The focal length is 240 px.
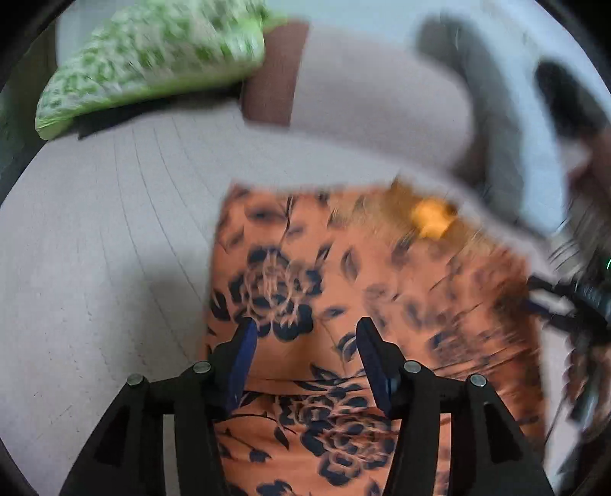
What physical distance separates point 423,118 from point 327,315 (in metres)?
0.404

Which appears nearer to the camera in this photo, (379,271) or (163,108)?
(379,271)

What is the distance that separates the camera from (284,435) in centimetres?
12.4

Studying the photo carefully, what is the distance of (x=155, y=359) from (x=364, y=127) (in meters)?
0.435

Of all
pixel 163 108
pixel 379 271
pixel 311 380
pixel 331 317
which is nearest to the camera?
pixel 311 380

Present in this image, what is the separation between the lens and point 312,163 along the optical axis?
28.7 centimetres

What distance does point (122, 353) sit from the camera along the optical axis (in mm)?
128

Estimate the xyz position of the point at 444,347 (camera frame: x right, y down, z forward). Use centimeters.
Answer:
(12.2, 7.6, 16.9)

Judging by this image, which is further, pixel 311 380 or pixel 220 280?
pixel 220 280

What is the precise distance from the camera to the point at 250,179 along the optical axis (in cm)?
24.6

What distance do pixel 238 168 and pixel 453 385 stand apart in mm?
277

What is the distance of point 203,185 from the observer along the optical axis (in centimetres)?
22.8

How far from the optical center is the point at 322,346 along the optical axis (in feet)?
0.501

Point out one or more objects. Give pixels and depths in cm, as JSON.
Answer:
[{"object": "pale lilac mattress", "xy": [107, 237], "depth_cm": 17.1}]

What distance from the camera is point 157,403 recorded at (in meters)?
0.060

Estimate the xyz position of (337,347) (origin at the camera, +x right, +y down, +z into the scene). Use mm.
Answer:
(23, 60, 154)

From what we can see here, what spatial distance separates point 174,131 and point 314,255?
0.285 meters

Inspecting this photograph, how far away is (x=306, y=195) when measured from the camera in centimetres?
23.1
